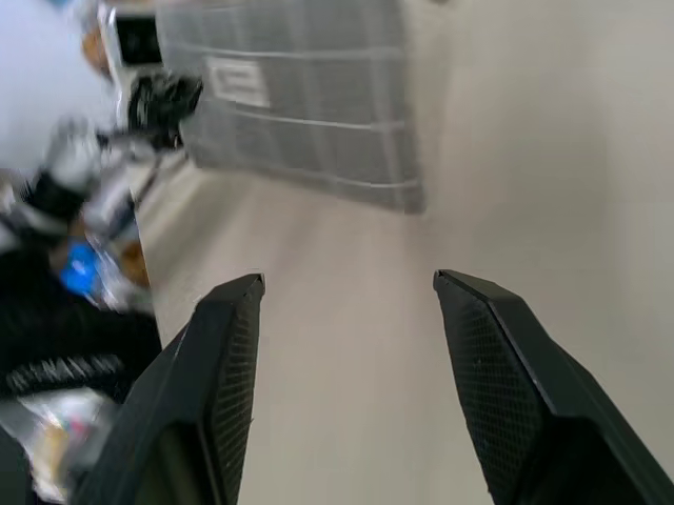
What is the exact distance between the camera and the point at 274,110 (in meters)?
0.28

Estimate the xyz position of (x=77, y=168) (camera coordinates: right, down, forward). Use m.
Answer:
(-0.227, -0.074, 0.369)

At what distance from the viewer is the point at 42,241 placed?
0.40 meters

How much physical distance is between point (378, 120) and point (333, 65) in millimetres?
41

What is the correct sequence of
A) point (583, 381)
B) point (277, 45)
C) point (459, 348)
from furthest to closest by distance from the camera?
point (277, 45) → point (459, 348) → point (583, 381)

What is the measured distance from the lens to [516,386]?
0.06 meters

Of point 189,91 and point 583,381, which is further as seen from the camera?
point 189,91

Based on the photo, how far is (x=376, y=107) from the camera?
244 mm

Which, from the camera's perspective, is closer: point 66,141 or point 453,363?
point 453,363

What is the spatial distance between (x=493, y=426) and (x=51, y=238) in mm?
451

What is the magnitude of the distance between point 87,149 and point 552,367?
16.18 inches

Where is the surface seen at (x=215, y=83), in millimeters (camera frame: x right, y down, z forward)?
(-84, -122, 299)

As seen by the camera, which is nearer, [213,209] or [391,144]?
[391,144]

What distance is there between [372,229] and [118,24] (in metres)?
0.24

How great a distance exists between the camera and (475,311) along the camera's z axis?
0.08 metres

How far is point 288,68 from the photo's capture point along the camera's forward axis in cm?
25.8

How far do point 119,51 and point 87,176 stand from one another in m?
0.12

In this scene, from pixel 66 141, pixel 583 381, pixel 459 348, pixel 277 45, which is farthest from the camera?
pixel 66 141

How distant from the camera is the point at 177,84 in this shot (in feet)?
1.03

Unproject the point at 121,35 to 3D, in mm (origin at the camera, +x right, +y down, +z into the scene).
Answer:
(-158, -163, 309)

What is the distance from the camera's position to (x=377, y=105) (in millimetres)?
243

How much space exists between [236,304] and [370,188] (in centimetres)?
22.4

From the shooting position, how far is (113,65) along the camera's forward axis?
321mm
